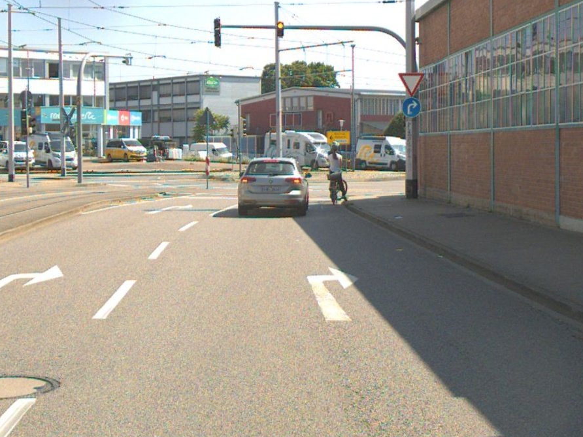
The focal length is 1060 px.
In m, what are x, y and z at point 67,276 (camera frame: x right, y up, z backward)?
(-2.87, -0.71, -13.50)

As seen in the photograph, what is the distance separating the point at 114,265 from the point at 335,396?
839 centimetres

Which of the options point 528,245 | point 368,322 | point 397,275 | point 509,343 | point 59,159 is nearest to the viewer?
point 509,343

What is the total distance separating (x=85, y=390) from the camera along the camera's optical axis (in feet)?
22.9

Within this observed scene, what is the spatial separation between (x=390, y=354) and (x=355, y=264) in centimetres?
692

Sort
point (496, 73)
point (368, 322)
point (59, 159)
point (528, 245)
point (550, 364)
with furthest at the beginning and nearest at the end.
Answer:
1. point (59, 159)
2. point (496, 73)
3. point (528, 245)
4. point (368, 322)
5. point (550, 364)

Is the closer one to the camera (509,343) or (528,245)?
(509,343)

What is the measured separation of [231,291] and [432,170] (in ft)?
68.4

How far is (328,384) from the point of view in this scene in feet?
23.5

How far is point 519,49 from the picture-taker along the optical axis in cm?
2177

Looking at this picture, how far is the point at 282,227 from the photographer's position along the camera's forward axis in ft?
75.0

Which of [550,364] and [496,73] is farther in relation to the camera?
[496,73]

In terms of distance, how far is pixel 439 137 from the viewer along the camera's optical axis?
101 ft

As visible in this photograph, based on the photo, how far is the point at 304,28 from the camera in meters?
42.6

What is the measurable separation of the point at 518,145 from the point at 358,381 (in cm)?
1538

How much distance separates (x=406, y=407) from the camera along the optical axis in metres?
6.75

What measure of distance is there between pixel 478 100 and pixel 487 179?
1968 mm

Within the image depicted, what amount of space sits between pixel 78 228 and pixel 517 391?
16434 mm

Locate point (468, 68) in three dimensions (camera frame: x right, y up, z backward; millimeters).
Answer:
(4513, 3658, -26920)

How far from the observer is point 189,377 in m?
7.46

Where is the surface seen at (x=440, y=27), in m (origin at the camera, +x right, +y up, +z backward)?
(4.28, 5.24, -30.30)

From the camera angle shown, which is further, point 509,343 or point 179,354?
point 509,343

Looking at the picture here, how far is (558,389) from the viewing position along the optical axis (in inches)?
281
